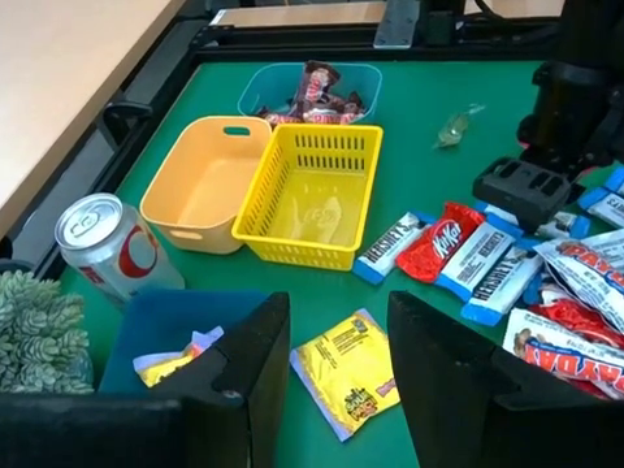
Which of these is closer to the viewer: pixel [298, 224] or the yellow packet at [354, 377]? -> the yellow packet at [354, 377]
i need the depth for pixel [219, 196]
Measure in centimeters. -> approximately 47.2 centimeters
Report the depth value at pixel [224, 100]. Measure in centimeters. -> approximately 59.0 centimeters
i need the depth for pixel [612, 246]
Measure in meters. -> approximately 0.354 meters
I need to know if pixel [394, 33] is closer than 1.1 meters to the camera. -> yes
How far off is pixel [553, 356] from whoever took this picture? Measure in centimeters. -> approximately 30.6 centimeters
